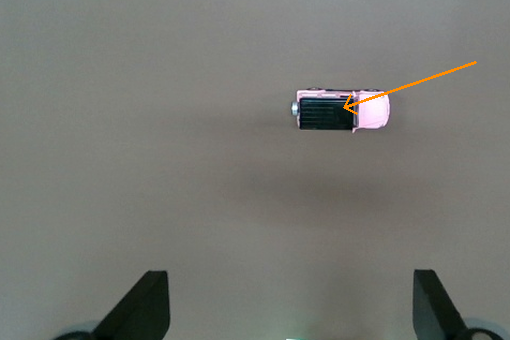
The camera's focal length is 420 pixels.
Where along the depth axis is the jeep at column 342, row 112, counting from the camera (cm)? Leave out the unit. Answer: 54.3
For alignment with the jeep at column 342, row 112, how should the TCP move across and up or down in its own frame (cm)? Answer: 4.1 to the right, then 3.8 up
